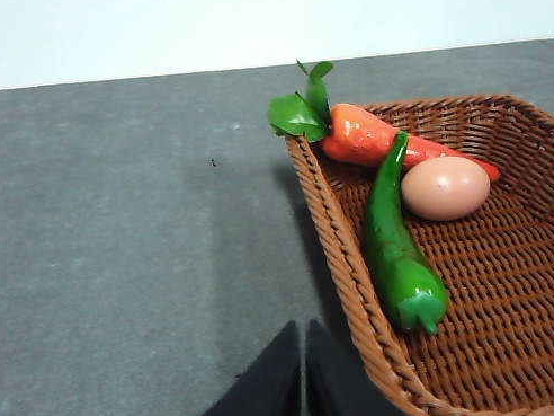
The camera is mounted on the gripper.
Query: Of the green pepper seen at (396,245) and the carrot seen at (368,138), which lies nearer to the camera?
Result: Out of the green pepper seen at (396,245) and the carrot seen at (368,138), closest to the camera is the green pepper.
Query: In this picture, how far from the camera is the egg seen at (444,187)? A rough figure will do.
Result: The egg seen at (444,187) sits 332 millimeters from the camera.
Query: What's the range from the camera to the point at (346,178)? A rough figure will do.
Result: The scene depth at the point at (346,178) is 406 millimeters.
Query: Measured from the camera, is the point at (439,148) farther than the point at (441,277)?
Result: yes
